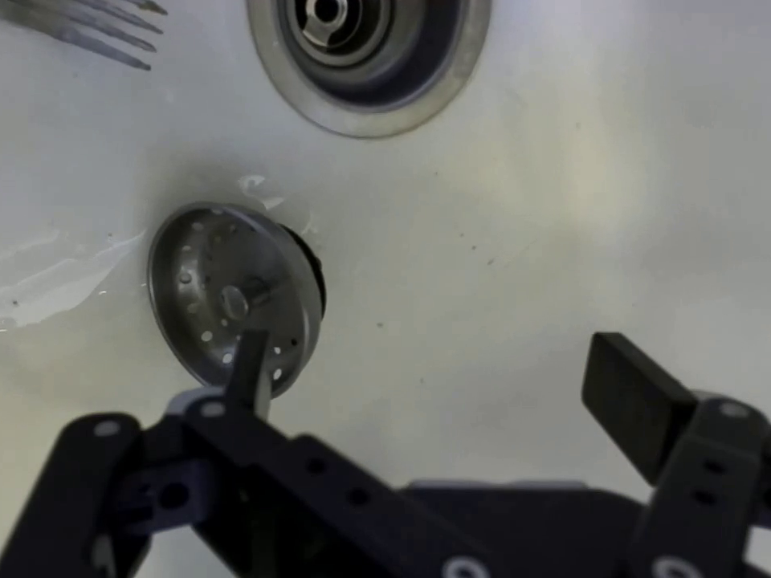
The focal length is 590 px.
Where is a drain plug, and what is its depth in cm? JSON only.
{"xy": [214, 281], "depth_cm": 24.6}
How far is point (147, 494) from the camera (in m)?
0.11
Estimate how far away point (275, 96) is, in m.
0.24
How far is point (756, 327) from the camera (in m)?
0.29
